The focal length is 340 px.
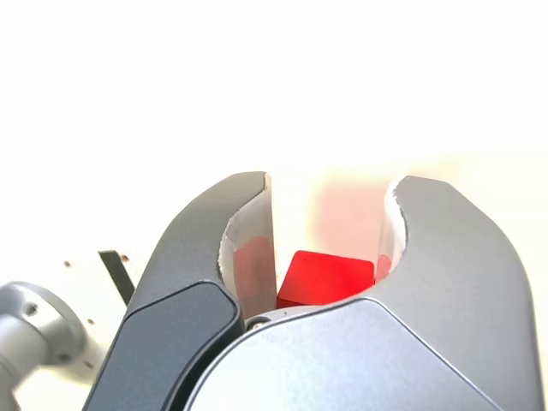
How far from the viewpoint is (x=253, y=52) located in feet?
0.598

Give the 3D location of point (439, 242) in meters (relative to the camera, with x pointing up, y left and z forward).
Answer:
(-0.008, -0.036, 0.072)

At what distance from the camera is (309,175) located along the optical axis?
8.03 inches

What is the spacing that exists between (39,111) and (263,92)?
6.43 inches

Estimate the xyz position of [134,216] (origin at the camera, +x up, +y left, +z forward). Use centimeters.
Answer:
(-0.8, 10.3, 25.1)

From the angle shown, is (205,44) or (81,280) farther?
(81,280)

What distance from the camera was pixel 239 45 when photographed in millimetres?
182

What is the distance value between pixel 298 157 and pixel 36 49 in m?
0.182

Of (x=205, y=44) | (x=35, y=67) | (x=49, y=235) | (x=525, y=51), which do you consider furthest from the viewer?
(x=49, y=235)

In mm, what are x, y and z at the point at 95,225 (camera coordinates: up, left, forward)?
(-16, 140, 264)

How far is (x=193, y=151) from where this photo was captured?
21.6 centimetres

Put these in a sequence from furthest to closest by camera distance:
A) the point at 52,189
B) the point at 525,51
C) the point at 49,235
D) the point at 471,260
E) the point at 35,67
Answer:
the point at 49,235
the point at 52,189
the point at 35,67
the point at 525,51
the point at 471,260

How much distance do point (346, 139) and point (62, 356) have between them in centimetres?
33.8

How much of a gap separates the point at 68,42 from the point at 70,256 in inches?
6.82

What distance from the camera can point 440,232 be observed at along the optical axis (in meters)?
0.075

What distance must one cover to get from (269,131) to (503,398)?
0.171 metres

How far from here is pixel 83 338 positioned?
1.074ft

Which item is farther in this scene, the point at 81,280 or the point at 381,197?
the point at 81,280

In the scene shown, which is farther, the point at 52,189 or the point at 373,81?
the point at 52,189

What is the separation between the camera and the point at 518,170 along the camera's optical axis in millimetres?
175

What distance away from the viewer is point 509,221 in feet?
0.612

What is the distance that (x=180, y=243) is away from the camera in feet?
0.278

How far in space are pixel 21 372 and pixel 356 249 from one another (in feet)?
1.016
